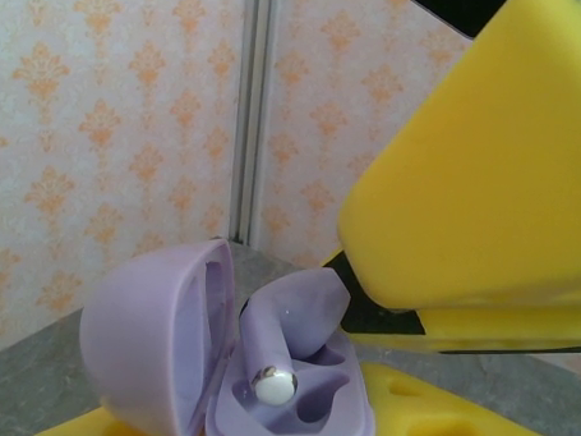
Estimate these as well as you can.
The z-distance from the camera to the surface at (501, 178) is 5.2 cm.
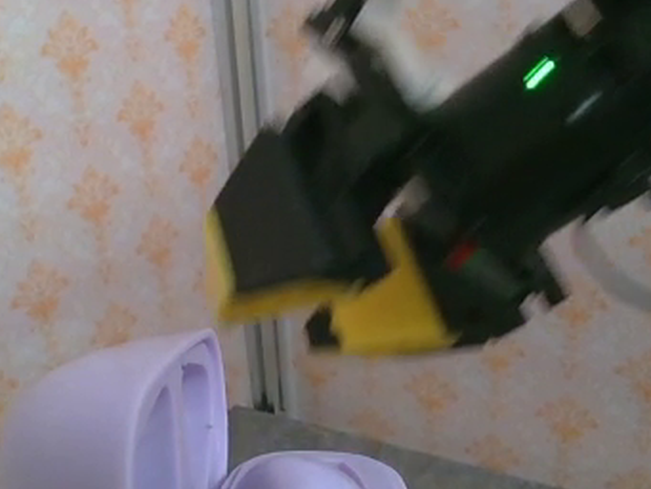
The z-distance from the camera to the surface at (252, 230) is 23.3 cm.
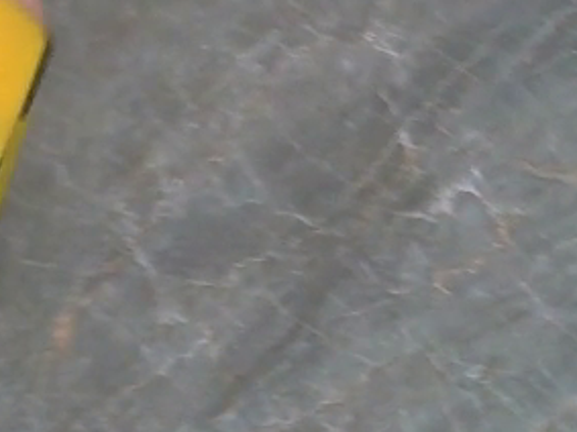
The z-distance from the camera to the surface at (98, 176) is 38.9 cm.
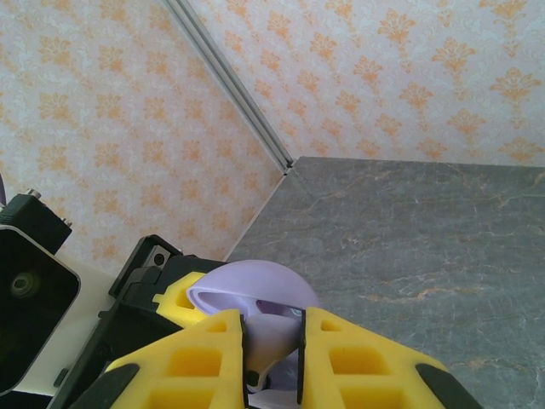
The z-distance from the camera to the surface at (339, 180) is 78.3 cm.
